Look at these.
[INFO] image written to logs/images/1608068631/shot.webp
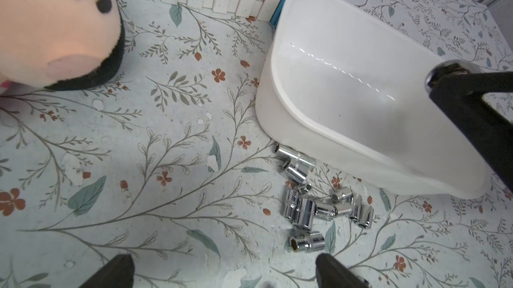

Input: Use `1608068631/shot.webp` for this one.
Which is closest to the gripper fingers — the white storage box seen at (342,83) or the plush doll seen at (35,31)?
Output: plush doll
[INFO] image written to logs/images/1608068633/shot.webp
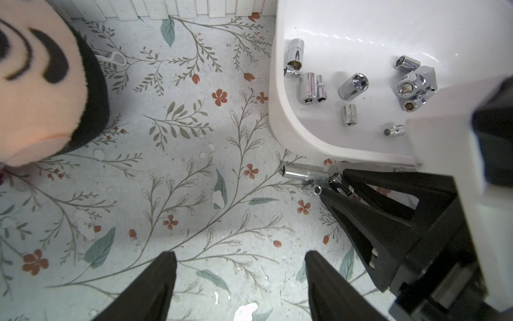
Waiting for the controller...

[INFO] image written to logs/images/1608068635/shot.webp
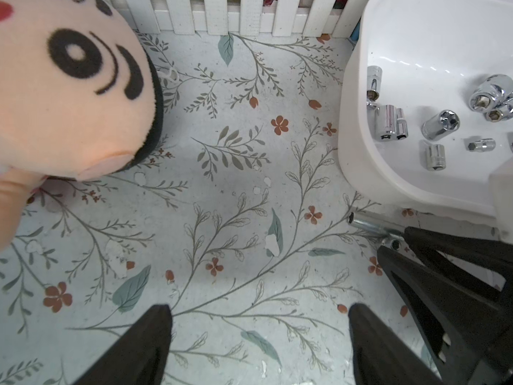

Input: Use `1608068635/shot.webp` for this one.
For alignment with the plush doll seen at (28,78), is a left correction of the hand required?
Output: yes
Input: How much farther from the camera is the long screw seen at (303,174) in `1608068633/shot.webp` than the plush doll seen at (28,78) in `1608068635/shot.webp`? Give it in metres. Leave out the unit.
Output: 0.076
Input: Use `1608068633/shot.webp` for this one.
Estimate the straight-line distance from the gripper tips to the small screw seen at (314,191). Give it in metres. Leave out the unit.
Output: 0.110
